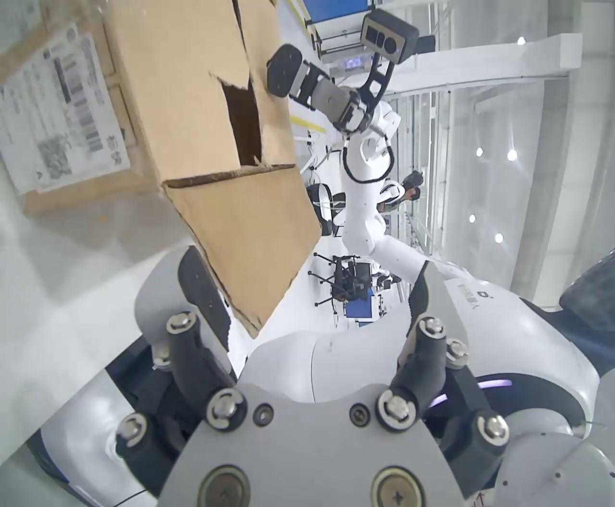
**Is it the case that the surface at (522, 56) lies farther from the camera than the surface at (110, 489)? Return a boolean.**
true

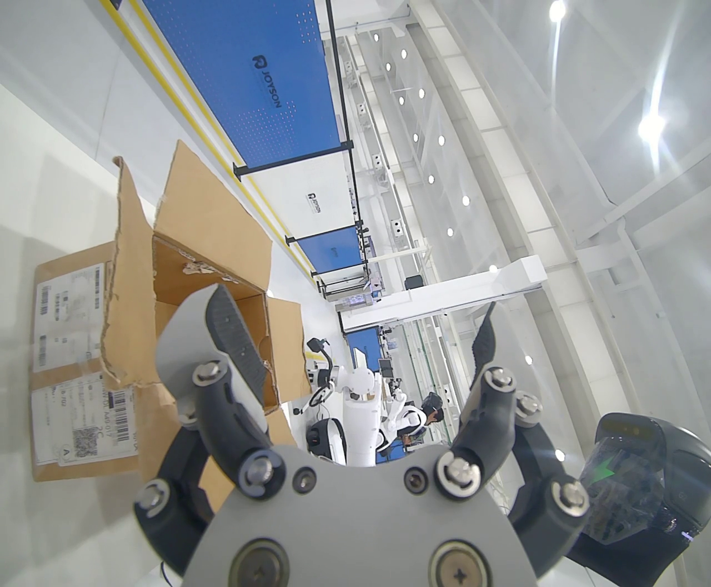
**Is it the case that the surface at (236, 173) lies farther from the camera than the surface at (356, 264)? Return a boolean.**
false

